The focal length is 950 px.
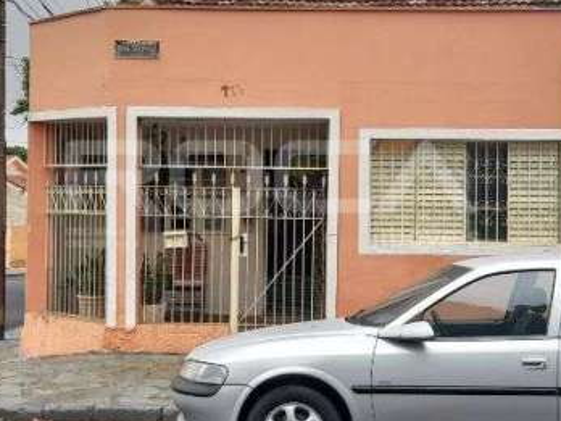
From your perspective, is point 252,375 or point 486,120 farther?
point 486,120

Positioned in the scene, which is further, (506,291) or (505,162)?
(505,162)

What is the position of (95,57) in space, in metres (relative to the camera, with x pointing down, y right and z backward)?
(-1.67, -2.01, -10.31)

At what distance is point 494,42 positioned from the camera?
10.2 meters

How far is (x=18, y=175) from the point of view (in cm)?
5703

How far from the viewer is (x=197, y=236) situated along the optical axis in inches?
412

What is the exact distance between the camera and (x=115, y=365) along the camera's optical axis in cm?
971

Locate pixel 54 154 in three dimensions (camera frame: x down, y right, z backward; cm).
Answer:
(-66, -263, -1102)

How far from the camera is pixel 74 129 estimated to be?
1089cm

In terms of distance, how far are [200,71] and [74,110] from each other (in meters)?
1.50

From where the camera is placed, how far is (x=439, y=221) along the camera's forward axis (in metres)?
10.3

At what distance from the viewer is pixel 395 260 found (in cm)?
1026

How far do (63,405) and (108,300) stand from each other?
234cm

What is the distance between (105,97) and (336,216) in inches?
110

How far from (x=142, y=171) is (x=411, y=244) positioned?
3029mm

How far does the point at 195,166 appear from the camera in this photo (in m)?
10.5

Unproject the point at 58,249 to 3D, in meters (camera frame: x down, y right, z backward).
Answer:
(0.44, -2.54, -10.89)

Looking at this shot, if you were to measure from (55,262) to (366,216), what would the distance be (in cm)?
360

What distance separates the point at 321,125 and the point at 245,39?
126cm

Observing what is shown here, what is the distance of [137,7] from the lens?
1022 centimetres

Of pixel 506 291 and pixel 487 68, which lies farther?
pixel 487 68
